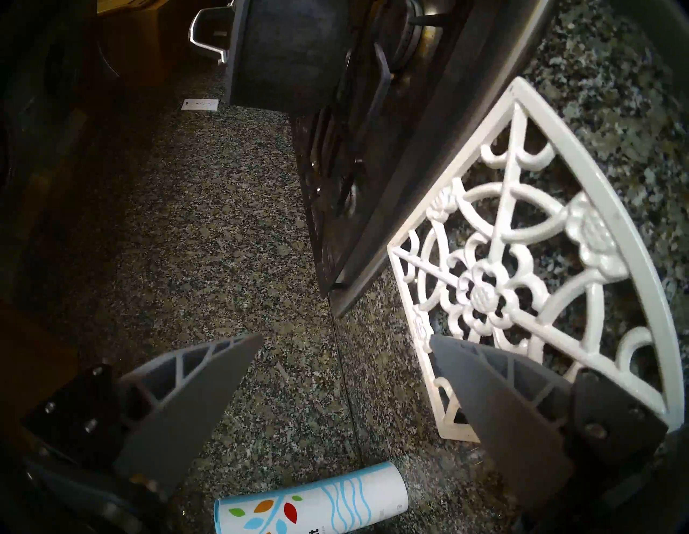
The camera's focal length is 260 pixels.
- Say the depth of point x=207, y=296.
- 46.7 centimeters
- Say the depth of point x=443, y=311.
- 18.7 centimeters
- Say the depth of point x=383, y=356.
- 31.5 centimeters
